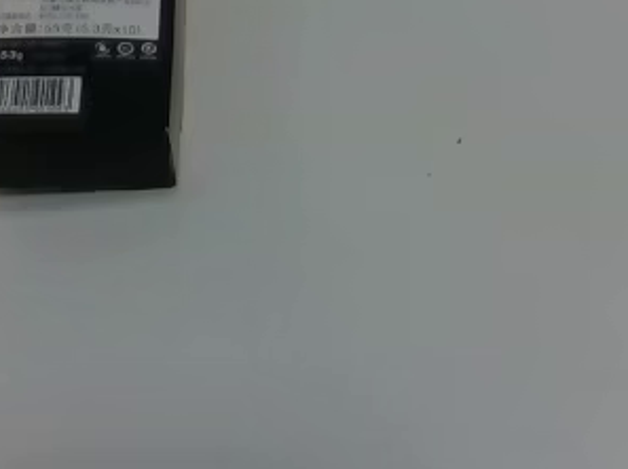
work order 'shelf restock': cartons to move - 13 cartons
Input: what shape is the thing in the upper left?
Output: rectangular, like a box
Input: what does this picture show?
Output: it shows a plain light grey surface with a couple of tiny dark specks and part of a black box with printed text and a barcode in the top left corner.
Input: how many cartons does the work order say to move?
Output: the work order says to move 13 cartons.
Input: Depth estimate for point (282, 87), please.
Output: 0.48 m.
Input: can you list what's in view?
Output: a black box, a pale surface, tiny dark specks
